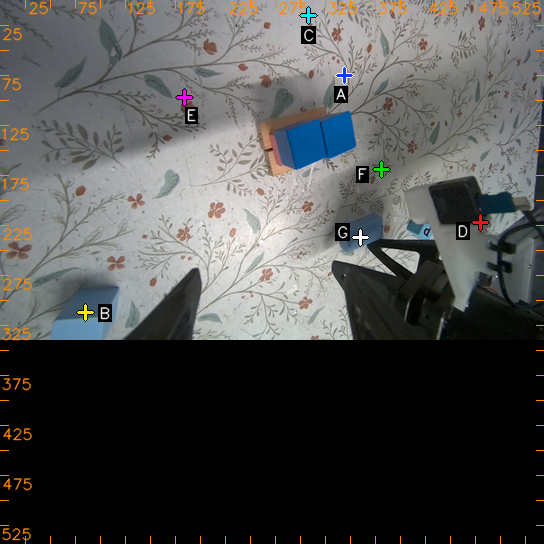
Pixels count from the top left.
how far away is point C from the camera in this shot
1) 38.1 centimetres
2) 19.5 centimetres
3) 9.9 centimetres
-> 2) 19.5 centimetres
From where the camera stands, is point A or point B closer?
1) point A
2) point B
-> 2) point B
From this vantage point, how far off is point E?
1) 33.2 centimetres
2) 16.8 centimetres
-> 2) 16.8 centimetres
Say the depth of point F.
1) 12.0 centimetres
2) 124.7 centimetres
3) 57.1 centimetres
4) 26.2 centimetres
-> 4) 26.2 centimetres
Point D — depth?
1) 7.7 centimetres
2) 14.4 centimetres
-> 2) 14.4 centimetres
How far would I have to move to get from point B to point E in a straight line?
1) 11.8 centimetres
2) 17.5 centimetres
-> 2) 17.5 centimetres
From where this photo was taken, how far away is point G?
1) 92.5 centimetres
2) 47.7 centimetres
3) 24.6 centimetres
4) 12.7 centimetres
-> 3) 24.6 centimetres
